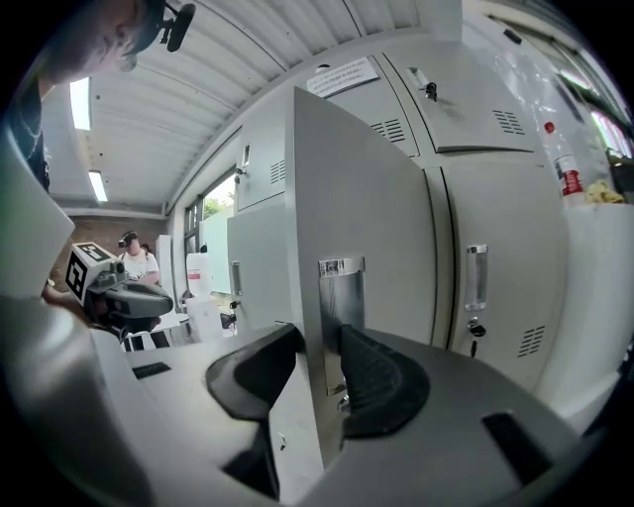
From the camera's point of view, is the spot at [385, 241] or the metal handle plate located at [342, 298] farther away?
The spot at [385, 241]

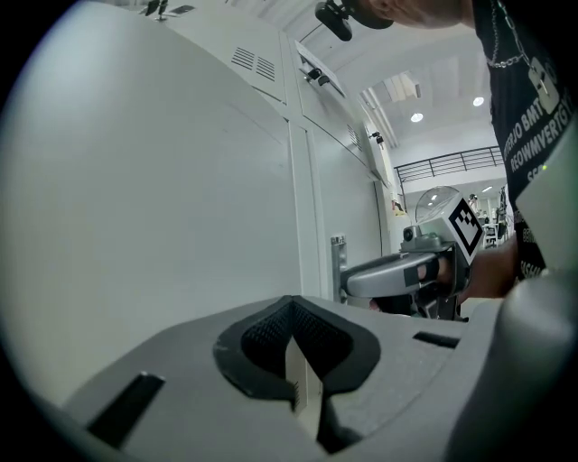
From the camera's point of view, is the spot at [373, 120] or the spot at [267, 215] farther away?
The spot at [373, 120]

